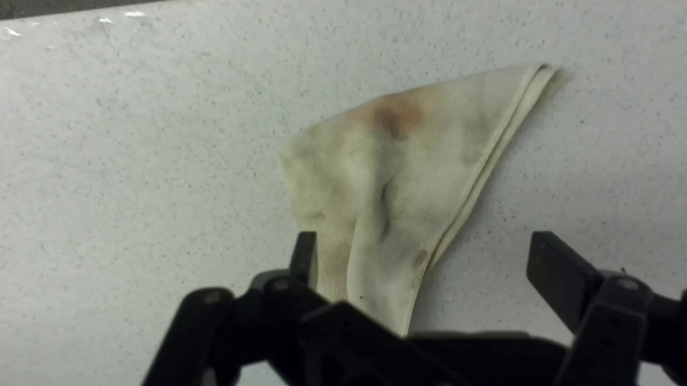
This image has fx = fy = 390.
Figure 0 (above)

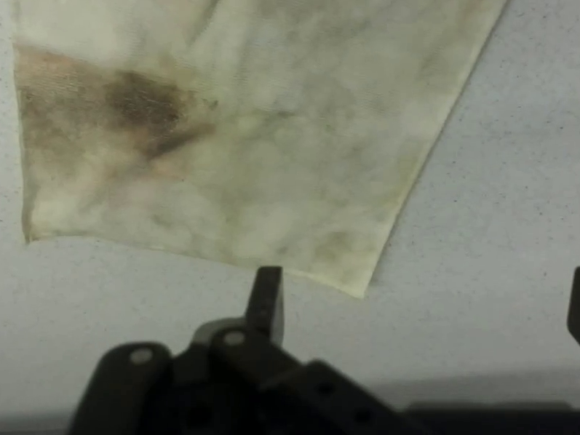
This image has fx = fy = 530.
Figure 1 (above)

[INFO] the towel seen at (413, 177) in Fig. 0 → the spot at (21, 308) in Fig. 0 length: 38.1cm
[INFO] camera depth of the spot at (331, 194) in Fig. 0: 30.8cm
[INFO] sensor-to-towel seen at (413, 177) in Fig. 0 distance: 30.3cm
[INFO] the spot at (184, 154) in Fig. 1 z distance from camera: 40.4cm
